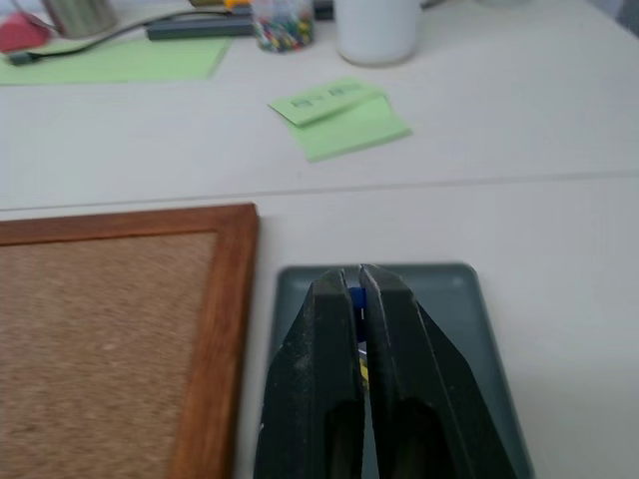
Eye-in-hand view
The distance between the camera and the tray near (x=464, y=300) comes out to 7 inches.
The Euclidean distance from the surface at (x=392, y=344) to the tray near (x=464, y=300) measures 5 inches.
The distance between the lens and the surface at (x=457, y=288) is 7 inches.
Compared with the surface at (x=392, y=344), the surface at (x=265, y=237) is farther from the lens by 6 inches.
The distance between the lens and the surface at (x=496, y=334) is 7 inches.
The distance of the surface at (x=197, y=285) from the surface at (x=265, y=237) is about 2 inches.
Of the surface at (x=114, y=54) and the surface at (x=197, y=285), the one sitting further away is the surface at (x=114, y=54).
